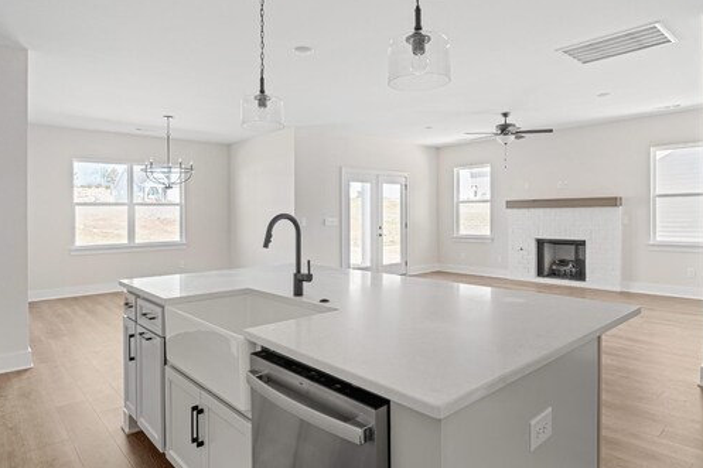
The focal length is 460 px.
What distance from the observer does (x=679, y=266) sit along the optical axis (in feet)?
20.5

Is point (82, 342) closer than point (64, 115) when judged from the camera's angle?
Yes

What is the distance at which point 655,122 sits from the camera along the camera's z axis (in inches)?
256

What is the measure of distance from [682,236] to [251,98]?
638 centimetres

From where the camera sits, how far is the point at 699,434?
243 cm

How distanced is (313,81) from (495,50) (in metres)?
1.90

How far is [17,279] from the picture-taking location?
12.9ft

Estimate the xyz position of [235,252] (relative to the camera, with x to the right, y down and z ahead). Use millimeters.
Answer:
(-2141, 346, 8684)

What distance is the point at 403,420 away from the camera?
101 cm

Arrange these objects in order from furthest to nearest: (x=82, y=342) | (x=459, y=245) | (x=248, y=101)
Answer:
(x=459, y=245) → (x=82, y=342) → (x=248, y=101)

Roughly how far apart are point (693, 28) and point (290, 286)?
3643 mm

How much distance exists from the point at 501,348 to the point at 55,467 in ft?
7.76

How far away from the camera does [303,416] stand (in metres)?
1.18

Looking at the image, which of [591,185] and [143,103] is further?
[591,185]

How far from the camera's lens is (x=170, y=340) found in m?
2.10

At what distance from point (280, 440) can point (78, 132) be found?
7.54 m

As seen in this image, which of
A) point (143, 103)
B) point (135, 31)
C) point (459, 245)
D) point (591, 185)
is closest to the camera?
point (135, 31)

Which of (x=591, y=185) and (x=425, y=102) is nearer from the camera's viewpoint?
(x=425, y=102)

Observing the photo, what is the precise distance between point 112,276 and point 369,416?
769 cm

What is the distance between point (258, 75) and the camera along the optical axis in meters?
4.67

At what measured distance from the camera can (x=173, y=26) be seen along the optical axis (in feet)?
11.4

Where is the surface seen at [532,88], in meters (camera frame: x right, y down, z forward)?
(2.05, -1.64, 5.09)

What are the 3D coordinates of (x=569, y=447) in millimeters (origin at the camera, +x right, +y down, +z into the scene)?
(668, 654, 1364)
